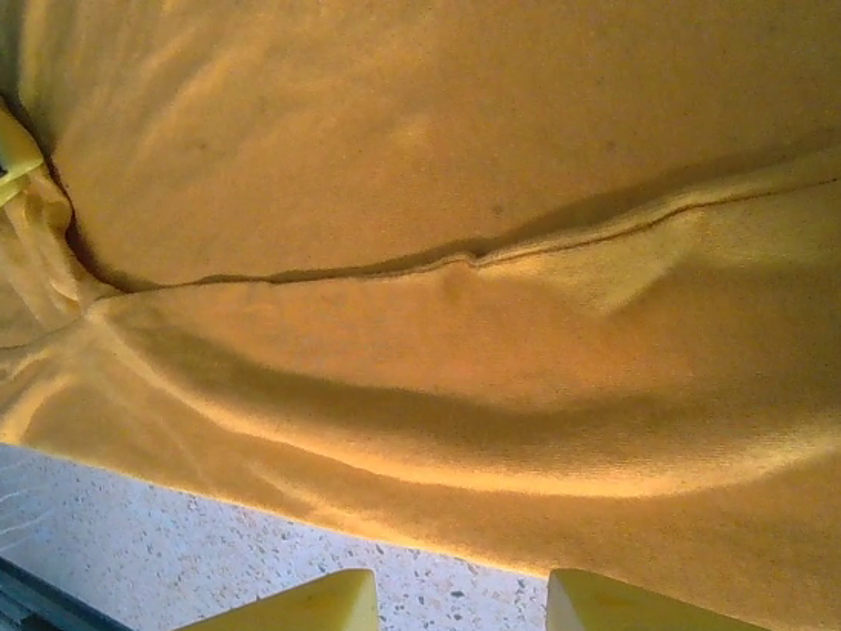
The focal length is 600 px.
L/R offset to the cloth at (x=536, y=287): right 2 cm
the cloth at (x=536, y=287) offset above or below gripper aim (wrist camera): up 3 cm
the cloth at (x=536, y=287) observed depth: 14 cm
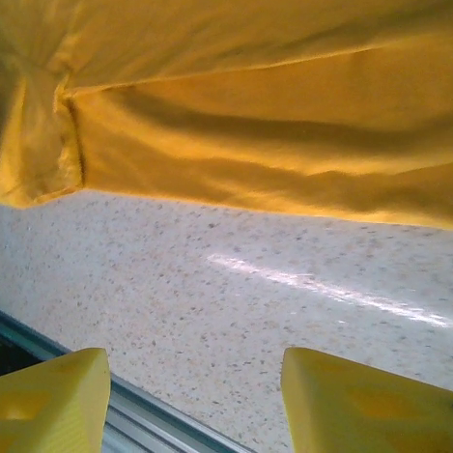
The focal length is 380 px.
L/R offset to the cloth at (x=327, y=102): right 7 cm
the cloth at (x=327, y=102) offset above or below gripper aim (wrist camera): up 4 cm
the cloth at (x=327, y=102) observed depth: 20 cm
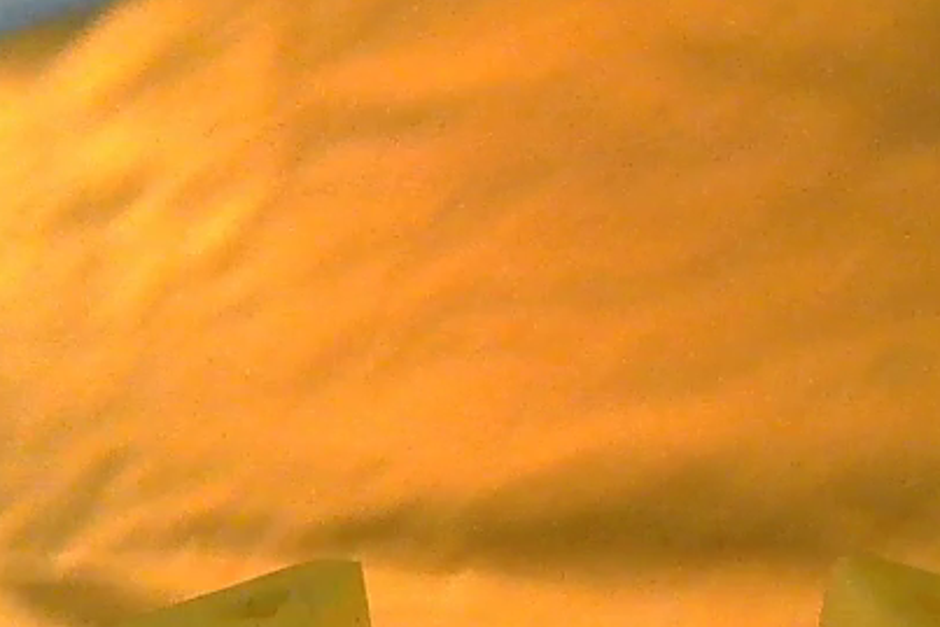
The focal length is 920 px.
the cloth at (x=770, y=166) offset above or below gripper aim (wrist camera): up 3 cm
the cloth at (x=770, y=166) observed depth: 13 cm
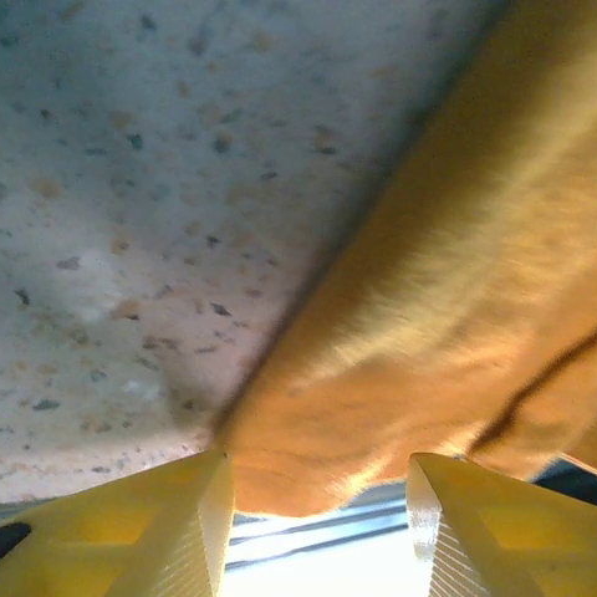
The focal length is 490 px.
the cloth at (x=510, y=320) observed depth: 10 cm
